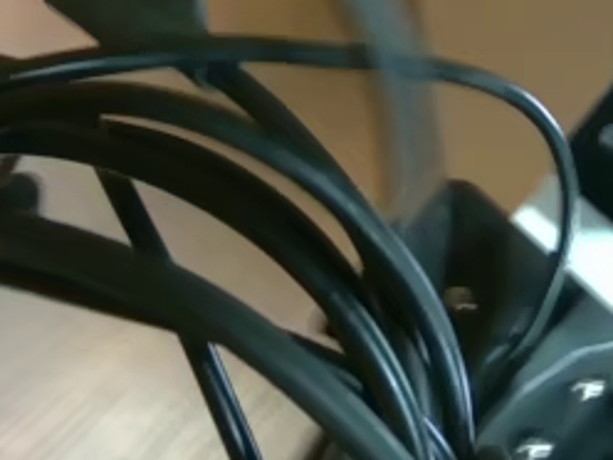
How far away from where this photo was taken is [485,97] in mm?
893

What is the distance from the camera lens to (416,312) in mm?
101

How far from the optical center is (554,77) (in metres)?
0.852

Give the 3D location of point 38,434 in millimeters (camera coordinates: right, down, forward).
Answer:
(-117, 91, 388)

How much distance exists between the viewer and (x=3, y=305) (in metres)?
0.371

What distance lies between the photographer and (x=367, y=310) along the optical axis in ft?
0.323

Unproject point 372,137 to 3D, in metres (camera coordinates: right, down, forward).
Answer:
(0.062, -0.085, 0.737)

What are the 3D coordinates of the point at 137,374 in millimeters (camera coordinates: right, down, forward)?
(-86, 76, 449)

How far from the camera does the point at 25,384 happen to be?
382 mm

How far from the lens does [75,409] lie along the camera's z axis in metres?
0.408

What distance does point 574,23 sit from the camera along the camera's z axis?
820 millimetres

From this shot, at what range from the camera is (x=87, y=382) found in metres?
0.417
